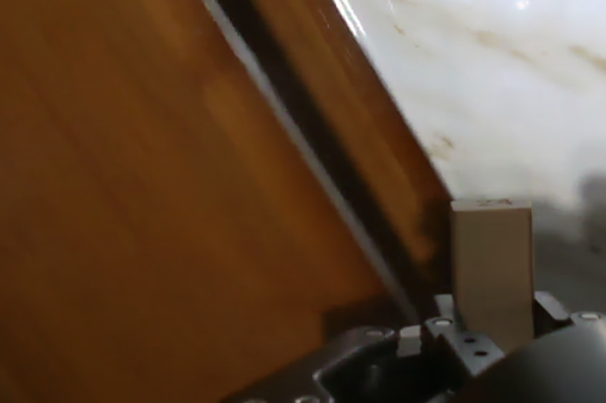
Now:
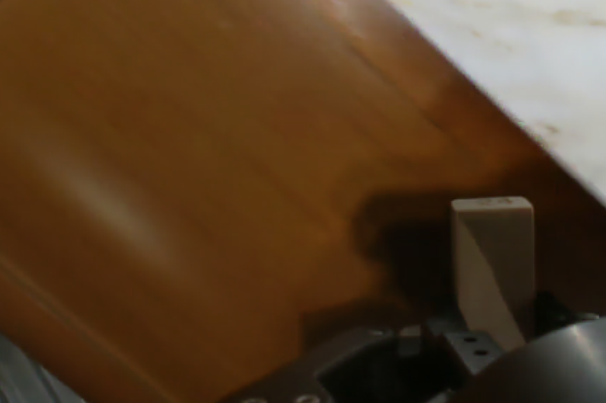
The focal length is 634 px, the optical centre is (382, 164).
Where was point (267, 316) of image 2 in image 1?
[11, 213]
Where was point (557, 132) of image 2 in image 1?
[451, 146]
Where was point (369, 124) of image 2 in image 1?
[134, 61]
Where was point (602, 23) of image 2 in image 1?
[520, 54]
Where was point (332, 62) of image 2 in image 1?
out of view
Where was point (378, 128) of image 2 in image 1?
[142, 67]
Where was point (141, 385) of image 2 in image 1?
out of view
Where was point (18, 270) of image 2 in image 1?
out of view
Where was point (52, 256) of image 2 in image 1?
out of view
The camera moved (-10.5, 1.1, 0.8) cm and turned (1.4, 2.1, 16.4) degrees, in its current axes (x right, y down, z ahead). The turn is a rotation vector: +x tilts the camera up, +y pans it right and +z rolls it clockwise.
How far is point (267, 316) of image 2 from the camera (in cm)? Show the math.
Match in image 1: (11, 213)
Lens distortion: small
With the camera's turn undone = (11, 213) rotated by (-1.4, -2.1, -16.4) degrees = (10, 339)
Disparity in x = 10 − 267 = -257 px
Pixels from centre = 10 − 382 = -372 px
Depth = (focal length × move right − pixels from centre × move ahead) ÷ disparity = (634 × (-10.5) − (-372) × 0.8) ÷ (-257) = (-6657 − (-297.6)) ÷ (-257) = -6359.4 ÷ (-257) = 24.7 cm
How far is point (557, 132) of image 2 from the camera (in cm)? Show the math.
Match in image 1: (451, 146)
Lens distortion: small
With the camera's turn undone = (451, 146) rotated by (-1.4, -2.1, -16.4) degrees = (422, 146)
Disparity in x = 422 − 557 = -135 px
Pixels from centre = 422 − 382 = 40 px
Depth = (focal length × move right − pixels from centre × move ahead) ÷ disparity = (634 × (-10.5) − 40 × 0.8) ÷ (-135) = (-6657 − 32) ÷ (-135) = -6689 ÷ (-135) = 49.5 cm
